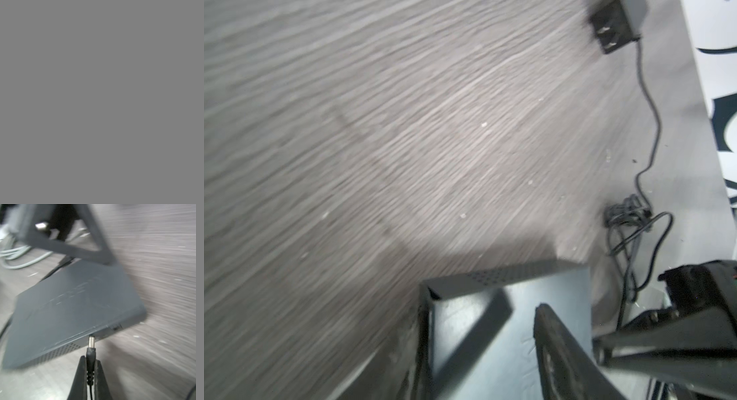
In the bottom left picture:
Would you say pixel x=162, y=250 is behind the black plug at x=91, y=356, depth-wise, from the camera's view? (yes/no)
yes
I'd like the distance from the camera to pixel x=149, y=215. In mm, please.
Estimated at 186 millimeters.
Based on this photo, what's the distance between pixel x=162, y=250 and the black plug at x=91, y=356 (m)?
Around 0.15 meters, point to point.
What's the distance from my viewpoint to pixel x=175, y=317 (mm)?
Looks like 102 millimeters.
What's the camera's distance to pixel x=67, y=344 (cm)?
About 10 centimeters.
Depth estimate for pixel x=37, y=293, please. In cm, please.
Somewhere near 15 centimeters.
